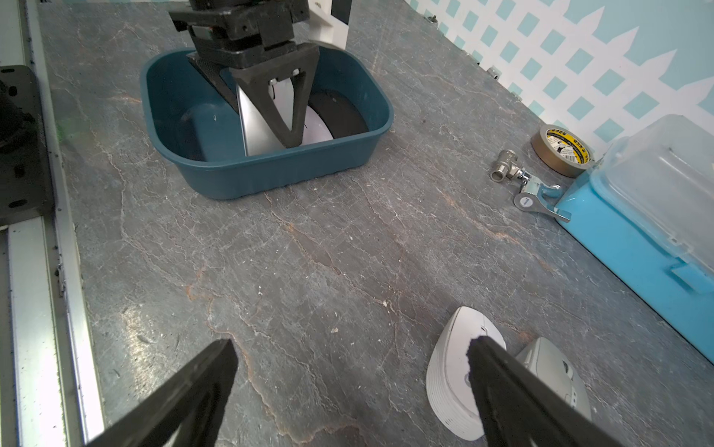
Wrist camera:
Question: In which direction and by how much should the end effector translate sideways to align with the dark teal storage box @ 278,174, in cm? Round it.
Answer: 8 cm left.

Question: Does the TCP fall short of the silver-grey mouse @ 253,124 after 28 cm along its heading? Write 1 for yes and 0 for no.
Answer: 0

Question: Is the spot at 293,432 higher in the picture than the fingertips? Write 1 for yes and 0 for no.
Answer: 0.

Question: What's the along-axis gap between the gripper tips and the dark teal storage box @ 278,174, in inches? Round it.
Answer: Approx. 7 in.

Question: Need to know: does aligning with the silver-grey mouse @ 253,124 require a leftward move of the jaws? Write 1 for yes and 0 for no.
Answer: 1

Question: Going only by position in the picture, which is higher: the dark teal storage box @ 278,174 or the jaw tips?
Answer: The dark teal storage box @ 278,174.

